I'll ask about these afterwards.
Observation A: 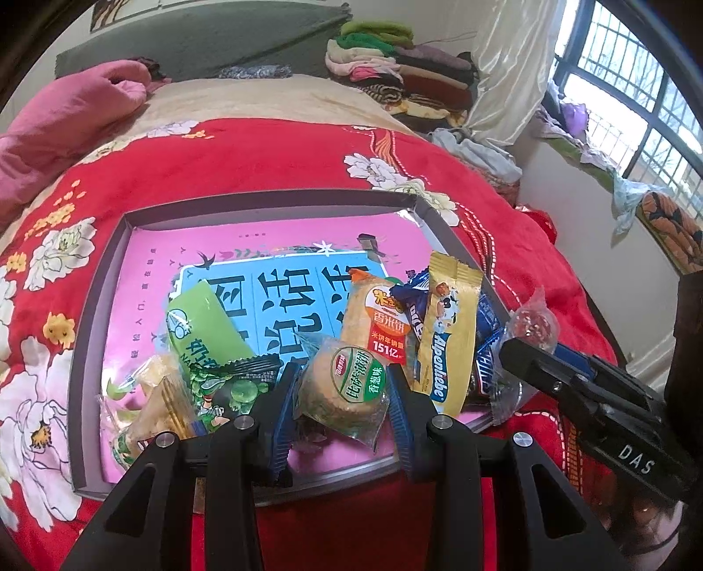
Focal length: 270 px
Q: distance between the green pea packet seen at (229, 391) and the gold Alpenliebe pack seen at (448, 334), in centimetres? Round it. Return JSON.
{"answer_cm": 11}
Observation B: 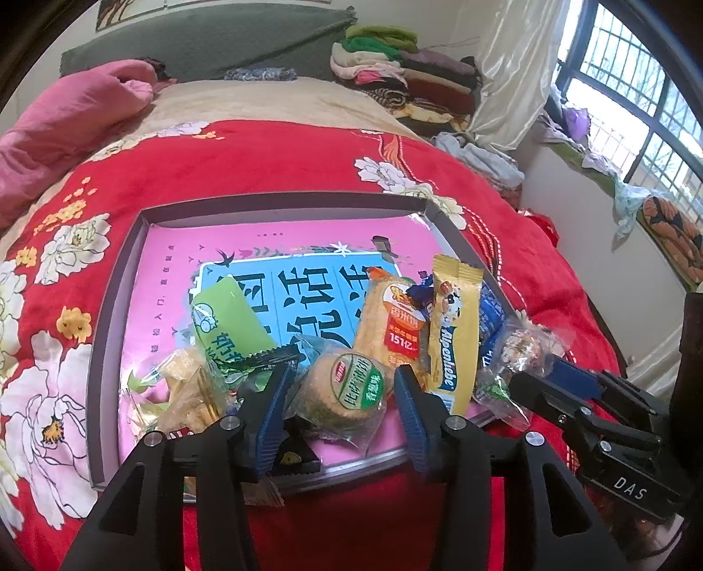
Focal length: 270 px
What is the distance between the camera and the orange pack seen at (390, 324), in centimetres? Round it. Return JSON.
{"answer_cm": 15}
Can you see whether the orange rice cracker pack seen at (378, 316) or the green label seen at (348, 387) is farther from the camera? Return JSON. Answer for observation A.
{"answer": "orange rice cracker pack"}
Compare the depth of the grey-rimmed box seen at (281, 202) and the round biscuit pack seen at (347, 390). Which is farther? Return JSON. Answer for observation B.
{"answer": "grey-rimmed box"}
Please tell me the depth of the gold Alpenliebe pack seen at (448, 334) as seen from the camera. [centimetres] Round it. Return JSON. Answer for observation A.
{"answer_cm": 13}
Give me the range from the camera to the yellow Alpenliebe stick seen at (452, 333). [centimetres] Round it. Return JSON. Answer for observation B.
{"answer_cm": 13}
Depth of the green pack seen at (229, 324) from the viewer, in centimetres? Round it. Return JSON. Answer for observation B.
{"answer_cm": 15}
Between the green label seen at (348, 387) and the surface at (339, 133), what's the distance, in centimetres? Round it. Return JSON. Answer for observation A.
{"answer_cm": 49}
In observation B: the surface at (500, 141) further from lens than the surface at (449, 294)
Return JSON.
{"answer": true}
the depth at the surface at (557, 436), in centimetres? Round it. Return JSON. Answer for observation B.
{"answer_cm": 15}
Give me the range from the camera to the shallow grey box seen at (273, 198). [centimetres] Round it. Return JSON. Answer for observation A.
{"answer_cm": 23}
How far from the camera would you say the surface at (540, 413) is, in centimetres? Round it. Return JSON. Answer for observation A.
{"answer_cm": 16}
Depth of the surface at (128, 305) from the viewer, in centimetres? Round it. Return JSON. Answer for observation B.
{"answer_cm": 15}
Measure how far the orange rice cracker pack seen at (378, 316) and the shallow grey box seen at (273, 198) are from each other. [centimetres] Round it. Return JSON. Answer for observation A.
{"answer_cm": 15}
